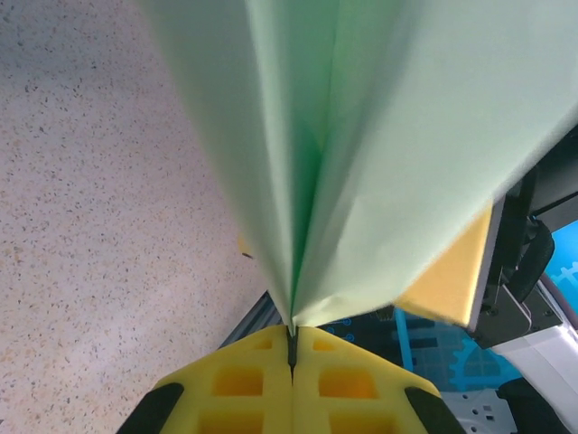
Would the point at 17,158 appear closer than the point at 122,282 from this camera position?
Yes

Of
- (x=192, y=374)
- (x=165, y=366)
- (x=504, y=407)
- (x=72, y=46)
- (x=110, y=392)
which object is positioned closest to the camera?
(x=192, y=374)

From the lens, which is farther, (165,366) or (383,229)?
(165,366)

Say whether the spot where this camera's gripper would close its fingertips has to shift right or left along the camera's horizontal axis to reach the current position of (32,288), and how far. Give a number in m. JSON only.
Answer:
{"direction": "left", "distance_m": 0.189}

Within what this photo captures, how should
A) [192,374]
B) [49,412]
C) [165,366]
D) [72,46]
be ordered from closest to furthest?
[192,374], [49,412], [72,46], [165,366]

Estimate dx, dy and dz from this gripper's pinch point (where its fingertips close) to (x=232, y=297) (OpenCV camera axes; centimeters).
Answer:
(-8.8, 9.1, 45.1)

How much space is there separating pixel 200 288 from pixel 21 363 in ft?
0.77

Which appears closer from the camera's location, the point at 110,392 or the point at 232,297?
the point at 110,392

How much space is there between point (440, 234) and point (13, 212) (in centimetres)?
28.7

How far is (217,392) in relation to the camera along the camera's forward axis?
0.07 m

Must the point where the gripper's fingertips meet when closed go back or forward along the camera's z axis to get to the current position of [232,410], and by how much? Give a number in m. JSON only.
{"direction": "back", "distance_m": 0.038}

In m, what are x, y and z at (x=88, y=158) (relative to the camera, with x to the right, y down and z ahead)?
(-0.185, -0.053, 0.322)

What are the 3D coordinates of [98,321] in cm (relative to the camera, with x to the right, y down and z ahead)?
(-16.6, 9.2, 30.5)

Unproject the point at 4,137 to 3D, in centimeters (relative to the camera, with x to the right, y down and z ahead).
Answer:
(-20.7, -5.7, 25.3)

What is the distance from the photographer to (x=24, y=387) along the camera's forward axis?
0.24 metres

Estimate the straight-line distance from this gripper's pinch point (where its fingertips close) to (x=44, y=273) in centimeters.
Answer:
25.5

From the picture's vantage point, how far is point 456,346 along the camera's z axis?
66.2 cm

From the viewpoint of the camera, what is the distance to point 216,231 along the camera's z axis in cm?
53.1

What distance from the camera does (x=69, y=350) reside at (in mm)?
274

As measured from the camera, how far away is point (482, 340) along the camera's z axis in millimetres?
254

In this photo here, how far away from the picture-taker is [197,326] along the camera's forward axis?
1.452 ft

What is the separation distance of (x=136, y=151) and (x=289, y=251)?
0.36m

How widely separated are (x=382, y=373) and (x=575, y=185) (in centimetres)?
19.9

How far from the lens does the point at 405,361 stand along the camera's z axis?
67.9cm

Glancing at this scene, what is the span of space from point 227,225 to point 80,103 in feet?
0.94

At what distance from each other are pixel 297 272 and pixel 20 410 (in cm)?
26.5

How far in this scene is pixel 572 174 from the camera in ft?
0.62
